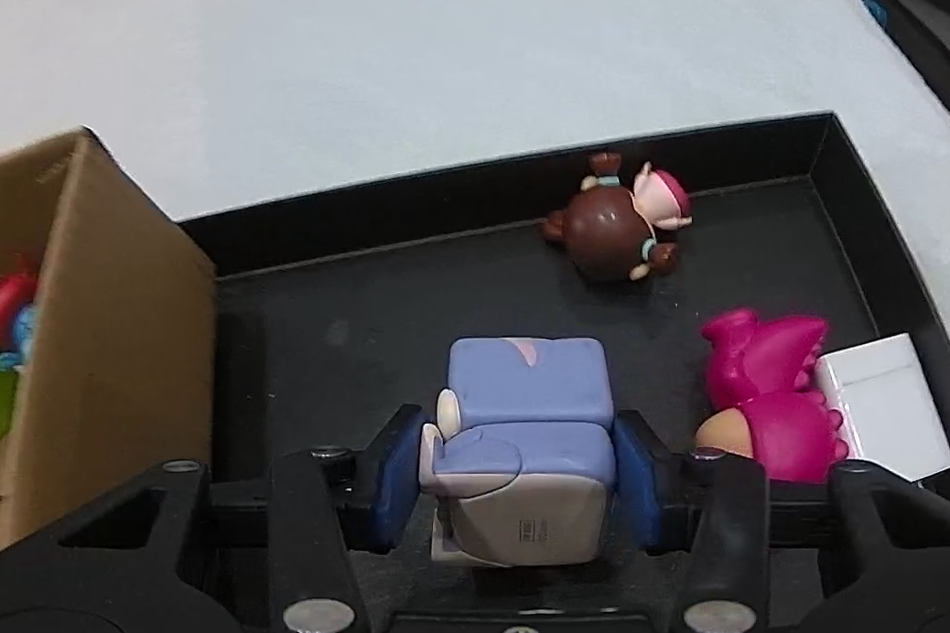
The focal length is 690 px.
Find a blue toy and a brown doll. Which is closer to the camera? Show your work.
Blue toy: pixel (528, 407), depth ≈ 12.8 cm
Brown doll: pixel (615, 229), depth ≈ 21.0 cm
Comparison: 12.8 < 21.0
Closer to the camera: blue toy
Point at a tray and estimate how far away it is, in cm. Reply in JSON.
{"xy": [372, 330], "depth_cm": 22.7}
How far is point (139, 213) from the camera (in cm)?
16.8
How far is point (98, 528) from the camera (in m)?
0.070
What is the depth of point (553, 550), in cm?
12.6
